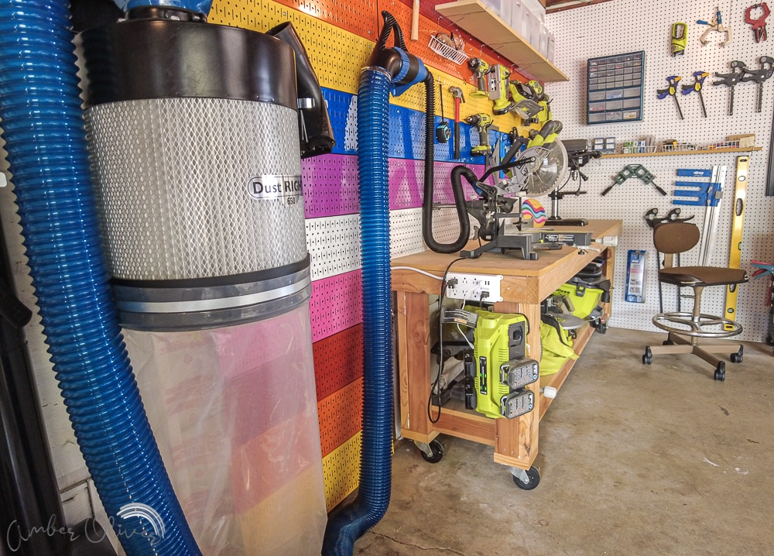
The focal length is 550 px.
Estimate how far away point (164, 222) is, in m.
1.055
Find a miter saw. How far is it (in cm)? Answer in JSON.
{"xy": [505, 197], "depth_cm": 227.1}
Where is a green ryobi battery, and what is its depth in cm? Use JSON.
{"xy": [502, 365], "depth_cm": 185.0}
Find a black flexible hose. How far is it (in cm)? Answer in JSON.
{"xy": [431, 184], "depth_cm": 229.4}
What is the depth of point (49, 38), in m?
0.963
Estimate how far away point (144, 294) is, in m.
1.070
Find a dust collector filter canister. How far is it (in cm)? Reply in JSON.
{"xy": [196, 174], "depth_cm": 104.9}
